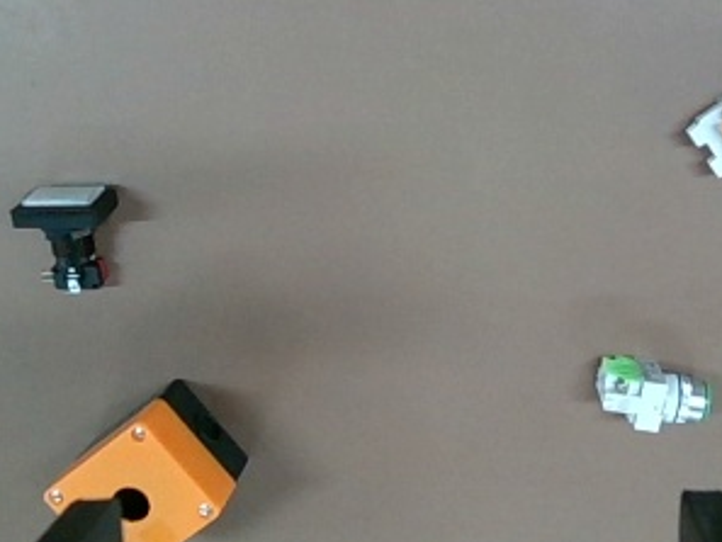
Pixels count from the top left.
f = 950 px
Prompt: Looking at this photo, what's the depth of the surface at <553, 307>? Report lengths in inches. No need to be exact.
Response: 22 in

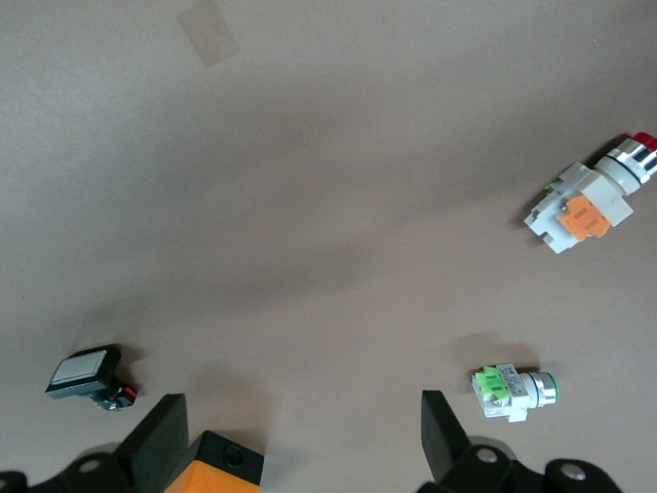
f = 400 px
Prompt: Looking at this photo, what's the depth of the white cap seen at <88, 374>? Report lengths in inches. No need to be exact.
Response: 12 in

